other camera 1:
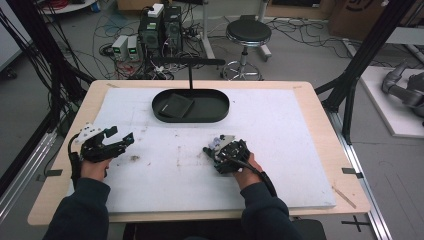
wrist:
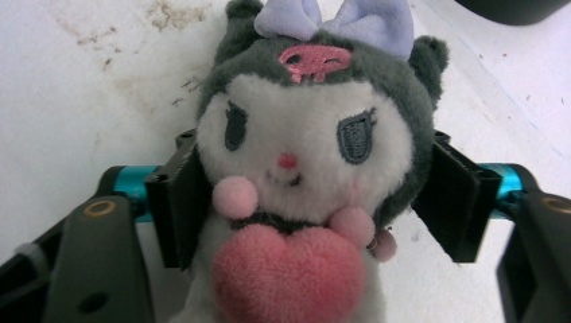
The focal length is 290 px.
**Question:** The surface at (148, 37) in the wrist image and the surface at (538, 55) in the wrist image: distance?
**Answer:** approximately 8.9 inches

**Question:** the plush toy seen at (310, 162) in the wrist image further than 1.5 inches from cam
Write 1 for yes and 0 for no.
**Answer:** 1

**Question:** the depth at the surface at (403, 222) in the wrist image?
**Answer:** approximately 5.0 inches

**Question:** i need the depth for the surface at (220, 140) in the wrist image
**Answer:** approximately 2.9 inches

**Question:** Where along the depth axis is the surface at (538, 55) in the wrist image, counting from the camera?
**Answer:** approximately 7.3 inches

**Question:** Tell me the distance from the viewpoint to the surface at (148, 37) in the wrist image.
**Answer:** approximately 4.4 inches

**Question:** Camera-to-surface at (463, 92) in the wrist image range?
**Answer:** approximately 6.2 inches

